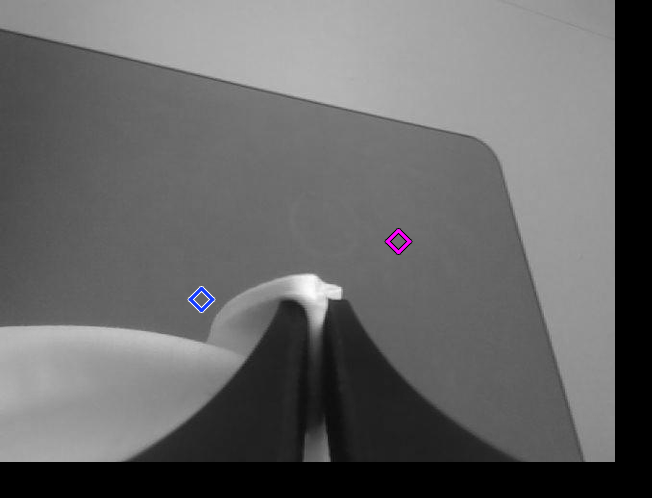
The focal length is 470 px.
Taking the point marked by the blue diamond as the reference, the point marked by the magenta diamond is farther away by 4 inches.
